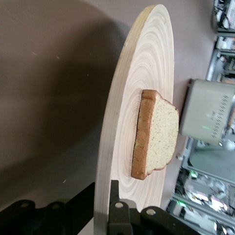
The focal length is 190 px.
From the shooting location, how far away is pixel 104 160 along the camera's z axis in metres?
0.121

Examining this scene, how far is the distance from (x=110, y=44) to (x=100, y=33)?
24 mm

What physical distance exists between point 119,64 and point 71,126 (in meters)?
0.101

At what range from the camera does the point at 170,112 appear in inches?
10.88

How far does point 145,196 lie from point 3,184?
0.670 ft

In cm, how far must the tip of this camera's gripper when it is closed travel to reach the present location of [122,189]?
5.3

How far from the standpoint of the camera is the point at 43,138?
0.577 feet

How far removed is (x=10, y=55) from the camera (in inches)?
5.12

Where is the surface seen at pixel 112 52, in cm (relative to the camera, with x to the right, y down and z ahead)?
(-0.7, -8.2, 24.1)

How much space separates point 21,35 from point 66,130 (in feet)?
0.329

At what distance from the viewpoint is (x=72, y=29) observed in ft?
0.568

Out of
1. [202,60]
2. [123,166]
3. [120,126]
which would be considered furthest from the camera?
[202,60]

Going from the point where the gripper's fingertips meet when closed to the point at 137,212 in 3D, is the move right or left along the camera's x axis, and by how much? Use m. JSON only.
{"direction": "right", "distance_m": 0.025}

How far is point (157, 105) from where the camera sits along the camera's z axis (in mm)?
234

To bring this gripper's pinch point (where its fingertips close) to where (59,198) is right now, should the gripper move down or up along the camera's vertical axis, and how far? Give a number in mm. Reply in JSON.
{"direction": "down", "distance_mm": 29}

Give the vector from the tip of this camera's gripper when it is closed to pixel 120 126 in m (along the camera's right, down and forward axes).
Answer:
(0.015, -0.055, 0.022)

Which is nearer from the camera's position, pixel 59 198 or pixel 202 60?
pixel 59 198

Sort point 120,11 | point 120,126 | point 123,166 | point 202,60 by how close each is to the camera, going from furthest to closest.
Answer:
1. point 202,60
2. point 120,11
3. point 123,166
4. point 120,126

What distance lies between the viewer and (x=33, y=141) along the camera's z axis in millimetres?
167

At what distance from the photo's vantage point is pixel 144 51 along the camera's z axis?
20.4cm

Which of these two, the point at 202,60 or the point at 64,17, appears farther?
the point at 202,60

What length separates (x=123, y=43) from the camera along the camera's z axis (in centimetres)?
25.7

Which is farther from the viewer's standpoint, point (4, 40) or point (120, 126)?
point (120, 126)

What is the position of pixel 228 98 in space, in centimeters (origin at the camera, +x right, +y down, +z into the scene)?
(41.2, -7.2, 71.1)

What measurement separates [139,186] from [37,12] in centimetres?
23.5

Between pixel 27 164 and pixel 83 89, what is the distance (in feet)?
0.311

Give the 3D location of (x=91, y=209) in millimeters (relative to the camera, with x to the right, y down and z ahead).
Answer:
(-18, 64, 130)
